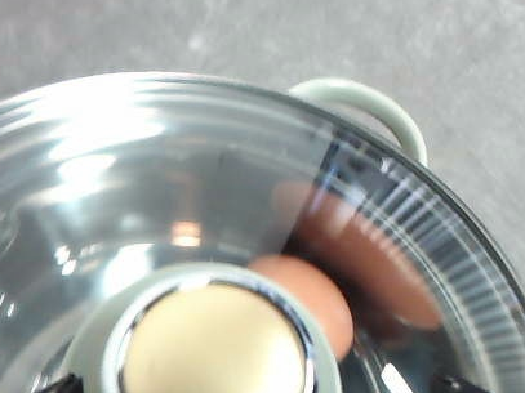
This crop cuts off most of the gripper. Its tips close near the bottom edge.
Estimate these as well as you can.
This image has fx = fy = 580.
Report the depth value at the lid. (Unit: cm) approximately 13.5 cm
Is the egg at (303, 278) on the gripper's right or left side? right
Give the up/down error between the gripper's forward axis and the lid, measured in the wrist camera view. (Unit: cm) up: 2.2 cm
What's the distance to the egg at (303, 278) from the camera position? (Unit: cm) approximately 25.0 cm
